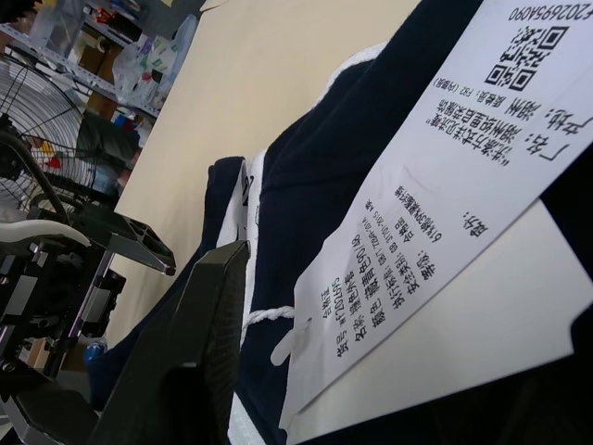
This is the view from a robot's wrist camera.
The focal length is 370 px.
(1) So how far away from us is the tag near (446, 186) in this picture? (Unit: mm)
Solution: I'd estimate 83 mm.
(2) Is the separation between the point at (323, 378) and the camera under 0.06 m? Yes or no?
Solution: no
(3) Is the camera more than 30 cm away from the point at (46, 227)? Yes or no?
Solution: no
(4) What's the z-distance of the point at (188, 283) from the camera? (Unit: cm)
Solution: Roughly 7.3 cm.
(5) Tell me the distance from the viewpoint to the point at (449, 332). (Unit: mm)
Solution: The camera is 70 mm from the point at (449, 332).
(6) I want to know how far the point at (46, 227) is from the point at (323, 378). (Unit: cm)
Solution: Roughly 19.2 cm in a straight line.
